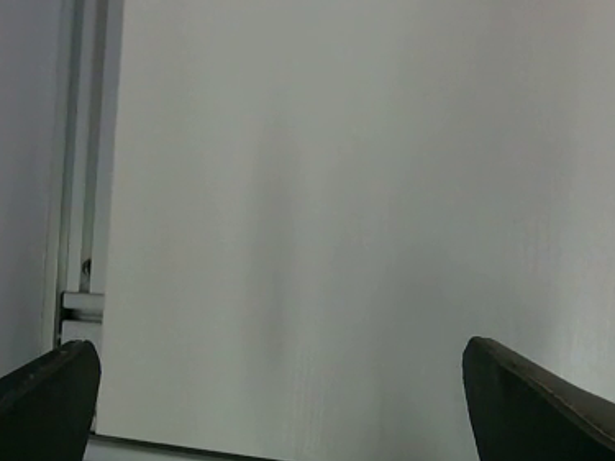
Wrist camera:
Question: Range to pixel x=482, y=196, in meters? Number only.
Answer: 0.331

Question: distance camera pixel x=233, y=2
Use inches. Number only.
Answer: 14.9

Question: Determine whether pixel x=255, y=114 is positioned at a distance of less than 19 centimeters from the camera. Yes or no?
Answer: no

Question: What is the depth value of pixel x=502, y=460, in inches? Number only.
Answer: 4.8

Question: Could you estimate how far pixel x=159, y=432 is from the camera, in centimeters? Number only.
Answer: 36.4

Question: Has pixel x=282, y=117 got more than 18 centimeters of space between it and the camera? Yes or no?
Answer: yes

